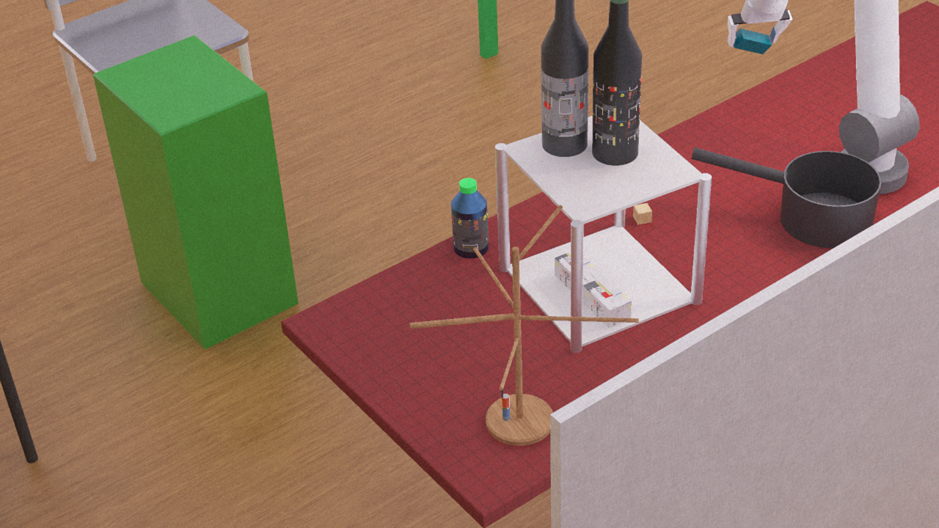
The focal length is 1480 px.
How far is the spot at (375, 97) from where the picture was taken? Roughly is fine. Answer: 4.8m
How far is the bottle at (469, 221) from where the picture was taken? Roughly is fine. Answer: 2.6m
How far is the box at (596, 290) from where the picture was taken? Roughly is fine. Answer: 2.5m
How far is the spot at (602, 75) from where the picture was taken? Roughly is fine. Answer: 2.3m
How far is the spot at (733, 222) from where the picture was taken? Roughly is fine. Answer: 2.7m
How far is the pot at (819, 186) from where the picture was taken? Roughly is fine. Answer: 2.7m
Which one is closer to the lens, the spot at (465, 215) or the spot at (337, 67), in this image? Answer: the spot at (465, 215)
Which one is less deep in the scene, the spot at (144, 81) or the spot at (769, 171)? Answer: the spot at (769, 171)
